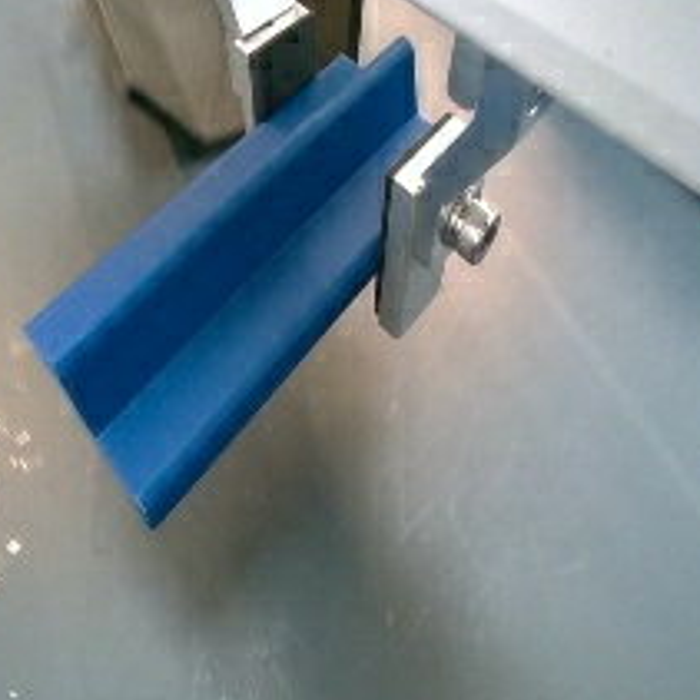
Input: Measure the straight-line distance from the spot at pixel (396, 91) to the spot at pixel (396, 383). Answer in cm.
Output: 7.7
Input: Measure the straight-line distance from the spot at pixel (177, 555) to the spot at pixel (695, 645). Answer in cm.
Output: 15.4
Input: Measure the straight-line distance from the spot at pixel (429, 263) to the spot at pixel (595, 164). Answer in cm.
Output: 16.7
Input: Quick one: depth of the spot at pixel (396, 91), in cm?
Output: 14.1
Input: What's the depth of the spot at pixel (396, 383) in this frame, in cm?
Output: 18.6
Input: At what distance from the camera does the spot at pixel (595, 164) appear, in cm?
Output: 24.6
